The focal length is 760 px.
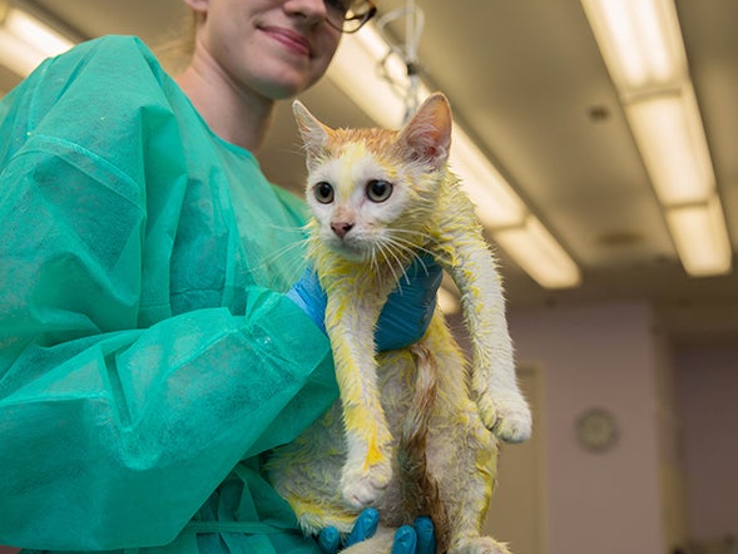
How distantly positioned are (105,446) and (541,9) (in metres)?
2.64

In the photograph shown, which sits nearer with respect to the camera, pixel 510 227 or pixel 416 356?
pixel 416 356

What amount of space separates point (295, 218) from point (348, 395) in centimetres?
62

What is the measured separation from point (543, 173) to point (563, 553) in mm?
3742

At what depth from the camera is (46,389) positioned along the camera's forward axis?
759 millimetres

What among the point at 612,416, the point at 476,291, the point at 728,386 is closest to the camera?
the point at 476,291

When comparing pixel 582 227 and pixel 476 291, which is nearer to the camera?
pixel 476 291

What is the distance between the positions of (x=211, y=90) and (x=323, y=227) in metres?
0.57

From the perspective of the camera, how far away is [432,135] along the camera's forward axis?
75 cm

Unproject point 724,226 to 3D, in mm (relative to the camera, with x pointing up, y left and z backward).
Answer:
(346, -2429, -5185)

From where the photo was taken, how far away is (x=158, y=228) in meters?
0.90

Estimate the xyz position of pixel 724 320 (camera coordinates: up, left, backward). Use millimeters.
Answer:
(-440, -3620, -7728)

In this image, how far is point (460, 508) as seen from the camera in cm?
80

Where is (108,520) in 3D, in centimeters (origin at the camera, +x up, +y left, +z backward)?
(-24, 26, -75)

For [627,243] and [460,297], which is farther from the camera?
[627,243]

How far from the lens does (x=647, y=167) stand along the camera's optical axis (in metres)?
4.20

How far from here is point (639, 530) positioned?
6.39m

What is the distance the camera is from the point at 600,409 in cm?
688

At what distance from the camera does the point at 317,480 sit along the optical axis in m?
0.85

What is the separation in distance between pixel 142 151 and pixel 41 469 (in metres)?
0.37

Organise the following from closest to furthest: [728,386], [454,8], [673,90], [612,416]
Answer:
1. [454,8]
2. [673,90]
3. [612,416]
4. [728,386]

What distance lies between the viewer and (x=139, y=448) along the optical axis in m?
0.75

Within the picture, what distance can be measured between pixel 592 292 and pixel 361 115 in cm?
385
